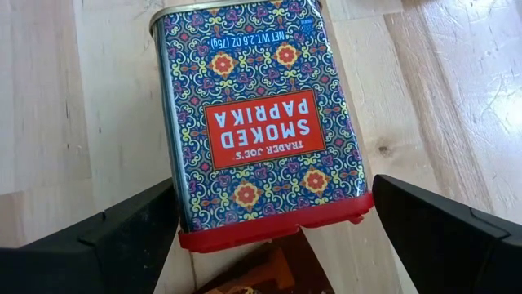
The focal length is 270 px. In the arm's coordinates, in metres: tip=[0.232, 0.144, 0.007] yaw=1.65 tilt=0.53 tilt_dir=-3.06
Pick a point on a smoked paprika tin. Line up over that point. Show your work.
Smoked paprika tin: at (269, 176)
Spot straight below the gripper: (285, 190)
Error right in the picture ≈ -0.008 m
Error up in the picture ≈ 0.004 m
Picture right, in the arm's axes = (cos(yaw), sin(yaw)) = (cos(1.65), sin(1.65)) = (-0.079, 0.997)
Picture up, in the arm's axes = (-sin(yaw), cos(yaw)) = (-0.997, -0.079)
Move = error right · picture right + error up · picture up = -0.008 · (-0.079, 0.997) + 0.004 · (-0.997, -0.079) = (-0.003, -0.008) m
New position = tip + move = (0.232, 0.144) + (-0.003, -0.008) = (0.229, 0.136) m
Distance to move = √((-0.003)² + (-0.008)²) = 0.009 m
Already lined up (within 0.02 m)? 0.009 < 0.02, so yes
